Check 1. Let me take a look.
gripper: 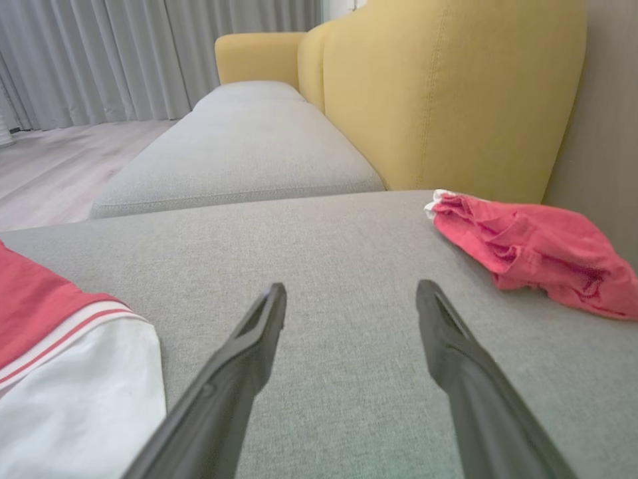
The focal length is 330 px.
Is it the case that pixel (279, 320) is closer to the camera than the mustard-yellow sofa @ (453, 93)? yep
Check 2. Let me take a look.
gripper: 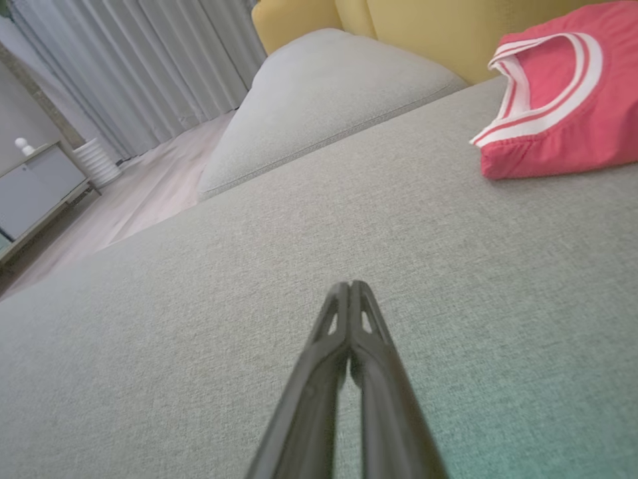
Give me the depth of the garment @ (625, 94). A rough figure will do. 18 cm
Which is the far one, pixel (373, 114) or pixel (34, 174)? pixel (34, 174)
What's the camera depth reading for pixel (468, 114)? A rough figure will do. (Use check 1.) 55 cm
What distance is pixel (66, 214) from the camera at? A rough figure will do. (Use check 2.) 291 cm
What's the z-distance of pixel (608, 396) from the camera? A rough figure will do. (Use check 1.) 17 cm
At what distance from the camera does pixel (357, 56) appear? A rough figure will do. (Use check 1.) 90 cm
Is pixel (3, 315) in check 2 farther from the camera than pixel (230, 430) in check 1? yep
